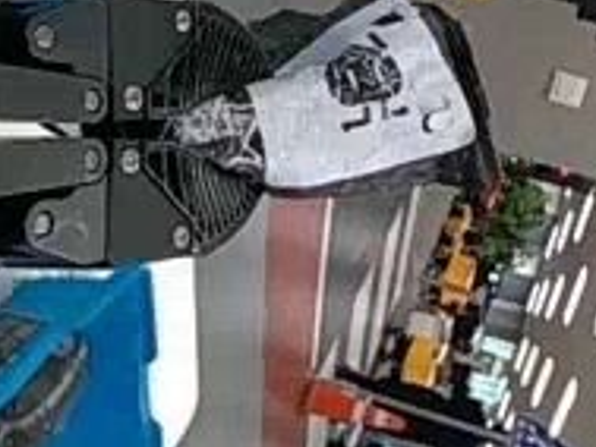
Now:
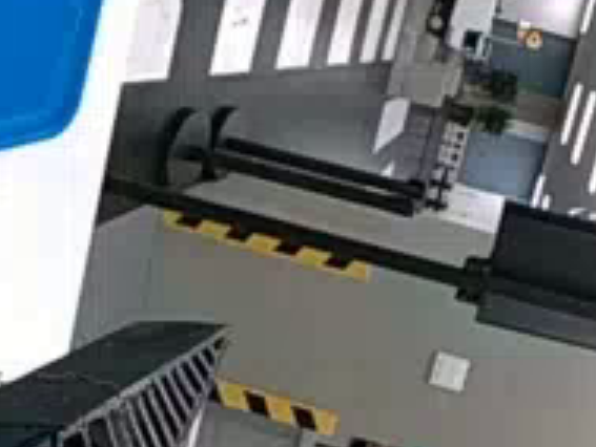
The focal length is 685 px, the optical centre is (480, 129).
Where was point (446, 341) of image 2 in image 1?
[565, 59]
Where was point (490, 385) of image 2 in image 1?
out of view
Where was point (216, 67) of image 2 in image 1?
out of view
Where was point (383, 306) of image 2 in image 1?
[502, 27]
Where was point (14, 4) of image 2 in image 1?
out of view
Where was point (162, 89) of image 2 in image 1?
out of view
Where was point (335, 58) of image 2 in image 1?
out of view
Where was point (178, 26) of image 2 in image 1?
out of view
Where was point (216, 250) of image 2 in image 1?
out of view
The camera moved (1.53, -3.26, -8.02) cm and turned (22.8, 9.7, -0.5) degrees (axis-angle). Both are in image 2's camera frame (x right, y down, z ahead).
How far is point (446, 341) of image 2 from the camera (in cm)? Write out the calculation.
In image 1: (565, 59)
Lens distortion: small
With the camera's turn undone = (565, 59) rotated by (-22.8, -9.7, 0.5) degrees = (447, 338)
Disparity in y = 338 - 341 = -3 px, too small to triangulate
Depth ~ 250.3 cm
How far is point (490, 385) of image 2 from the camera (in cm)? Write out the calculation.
In image 1: out of view, so can't triangulate
Depth ~ 251.1 cm
